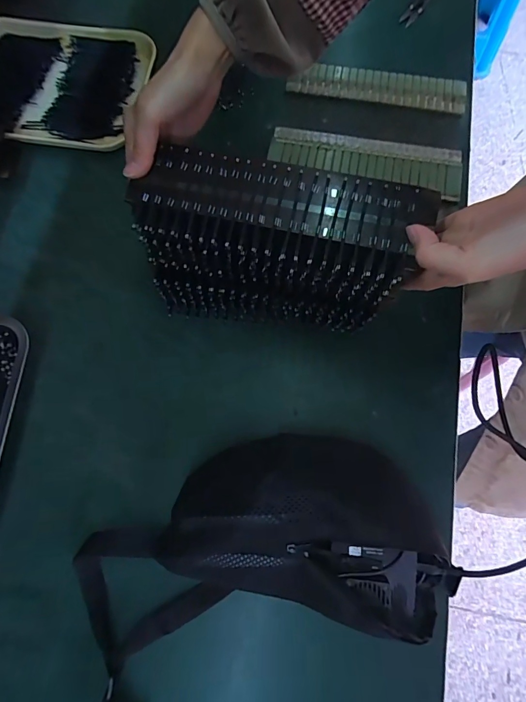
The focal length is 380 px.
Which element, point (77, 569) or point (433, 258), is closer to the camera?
point (433, 258)

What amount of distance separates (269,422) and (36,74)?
0.628 m

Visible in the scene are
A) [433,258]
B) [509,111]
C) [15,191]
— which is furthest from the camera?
[509,111]

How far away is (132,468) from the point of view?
417 mm

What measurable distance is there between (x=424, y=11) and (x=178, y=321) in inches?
25.90

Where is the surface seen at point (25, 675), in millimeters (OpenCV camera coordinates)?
(-236, 322, 373)

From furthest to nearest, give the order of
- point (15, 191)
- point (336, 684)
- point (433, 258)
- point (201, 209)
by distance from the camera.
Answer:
point (15, 191), point (336, 684), point (201, 209), point (433, 258)

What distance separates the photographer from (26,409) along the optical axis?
461 mm

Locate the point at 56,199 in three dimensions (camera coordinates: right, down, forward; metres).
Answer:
(-0.291, -0.214, 0.530)

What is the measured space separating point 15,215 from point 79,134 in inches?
6.02

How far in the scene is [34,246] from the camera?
0.501 m

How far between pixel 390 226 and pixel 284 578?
1.098ft

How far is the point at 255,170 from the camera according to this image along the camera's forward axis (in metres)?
0.333

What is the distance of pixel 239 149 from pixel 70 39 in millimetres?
326

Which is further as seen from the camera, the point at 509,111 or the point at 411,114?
the point at 509,111

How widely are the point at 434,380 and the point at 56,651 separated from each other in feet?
1.617

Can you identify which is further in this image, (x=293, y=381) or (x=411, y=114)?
(x=411, y=114)

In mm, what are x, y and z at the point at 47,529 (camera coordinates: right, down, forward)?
(-235, 194, 409)

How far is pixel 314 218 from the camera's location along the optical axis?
0.319 m

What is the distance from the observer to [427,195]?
315 millimetres

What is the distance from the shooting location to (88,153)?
1.810ft

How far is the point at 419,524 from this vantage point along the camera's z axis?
0.338m

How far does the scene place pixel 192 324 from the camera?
1.551ft
